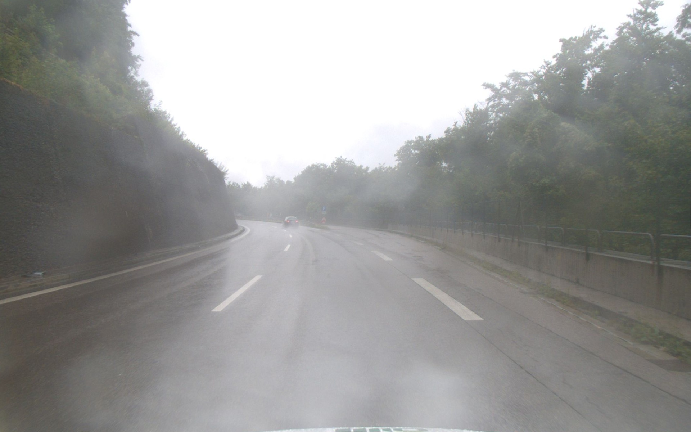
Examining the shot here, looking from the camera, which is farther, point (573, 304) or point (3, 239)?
point (3, 239)

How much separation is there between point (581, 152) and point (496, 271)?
1247 cm

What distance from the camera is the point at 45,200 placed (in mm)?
15921

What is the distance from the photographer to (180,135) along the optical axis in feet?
125

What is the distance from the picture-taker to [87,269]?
15.9m

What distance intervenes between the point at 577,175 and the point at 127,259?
1886 centimetres

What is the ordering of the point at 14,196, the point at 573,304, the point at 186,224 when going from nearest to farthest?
1. the point at 573,304
2. the point at 14,196
3. the point at 186,224

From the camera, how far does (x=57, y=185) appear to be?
1700 centimetres

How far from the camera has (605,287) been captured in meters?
10.8

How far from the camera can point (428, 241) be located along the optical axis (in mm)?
36585

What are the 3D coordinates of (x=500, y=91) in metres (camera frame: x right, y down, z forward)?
(15.67, -12.07, 60.94)

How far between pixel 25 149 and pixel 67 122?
10.8 ft

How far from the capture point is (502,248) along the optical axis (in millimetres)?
19772

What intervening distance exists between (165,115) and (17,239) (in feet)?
63.4

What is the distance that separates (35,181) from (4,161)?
54.0 inches

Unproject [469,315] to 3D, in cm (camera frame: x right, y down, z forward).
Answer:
(185, 154, 909)

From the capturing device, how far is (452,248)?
26651mm

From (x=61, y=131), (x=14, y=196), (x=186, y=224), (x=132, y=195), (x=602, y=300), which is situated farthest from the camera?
(x=186, y=224)

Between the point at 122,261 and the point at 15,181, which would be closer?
the point at 15,181

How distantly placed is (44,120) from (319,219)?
56521 mm

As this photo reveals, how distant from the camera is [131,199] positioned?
23.6m

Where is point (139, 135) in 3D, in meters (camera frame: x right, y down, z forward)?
(-10.04, -3.48, 27.55)

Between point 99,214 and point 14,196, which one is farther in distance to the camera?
point 99,214
